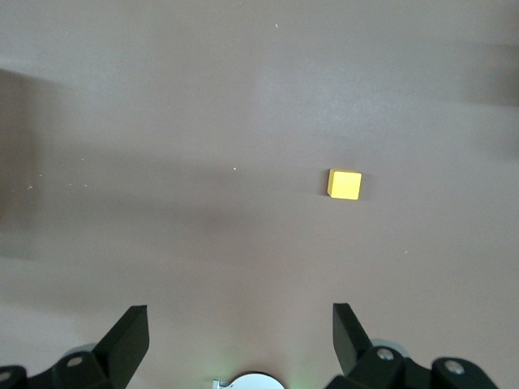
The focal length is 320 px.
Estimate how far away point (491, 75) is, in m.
0.566
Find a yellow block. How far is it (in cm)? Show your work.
Location: (343, 181)
Endpoints: (329, 182), (359, 186)
Size in the image = √((359 − 329)² + (186 − 182)²) = 30 px
Real size ≈ 5.6 cm
Distance = focal length × real size ÷ size in the image = 320 × 5.6 ÷ 30 = 59.7 cm
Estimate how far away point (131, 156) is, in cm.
63.3
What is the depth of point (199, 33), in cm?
57.8
